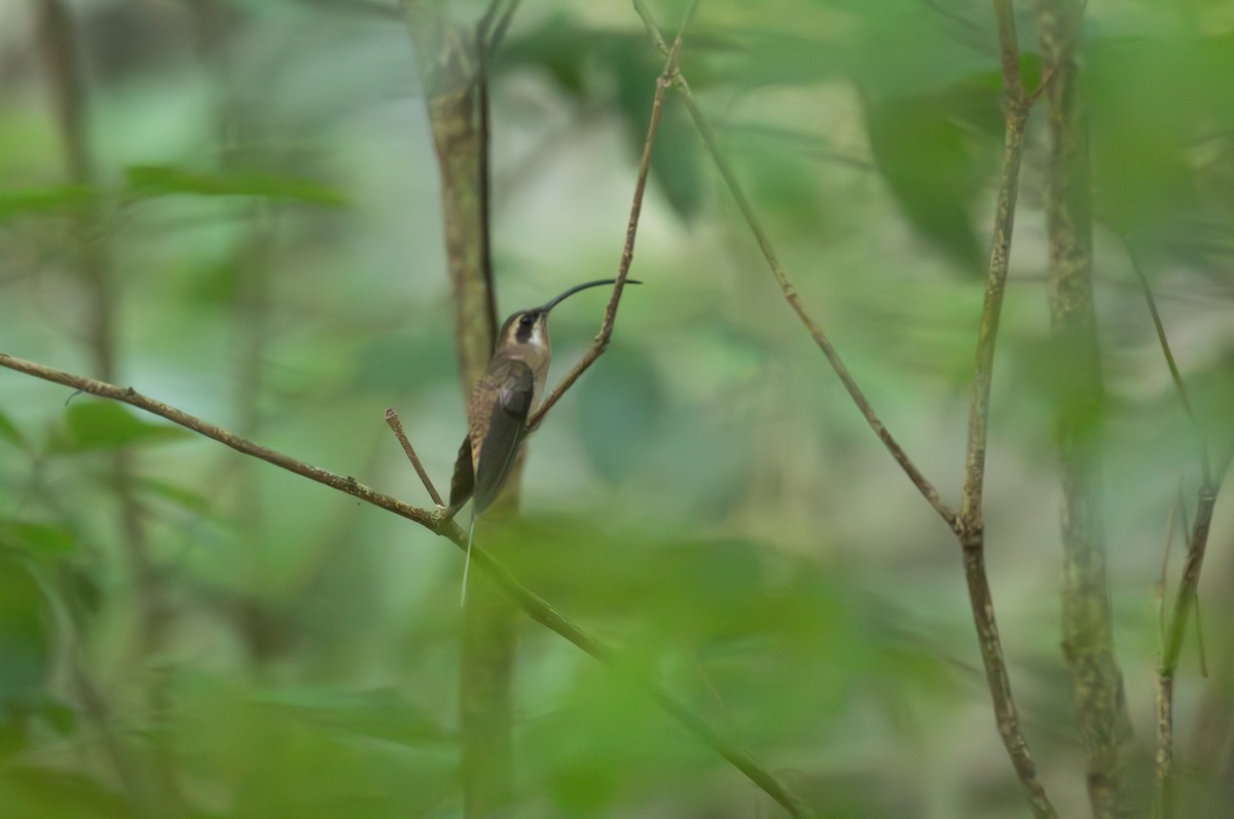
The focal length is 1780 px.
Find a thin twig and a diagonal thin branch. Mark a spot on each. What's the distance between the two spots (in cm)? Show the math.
Thin twig: at (412, 455), depth: about 59.6 cm
Diagonal thin branch: at (1171, 365), depth: about 61.4 cm
Gap across the image: about 26.2 cm
Depth gap = 61.4 - 59.6 = 1.8 cm
Straight-line distance = sqrt(gap across the image^2 + depth gap^2) = sqrt(26.2^2 + 1.8^2) = 26.3 cm
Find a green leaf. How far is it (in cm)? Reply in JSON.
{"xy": [223, 185], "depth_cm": 69.2}
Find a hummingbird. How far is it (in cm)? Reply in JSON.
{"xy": [505, 407], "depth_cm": 72.5}
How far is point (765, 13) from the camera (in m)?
0.794
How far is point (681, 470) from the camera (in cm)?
103.4
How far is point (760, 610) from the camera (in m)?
0.628
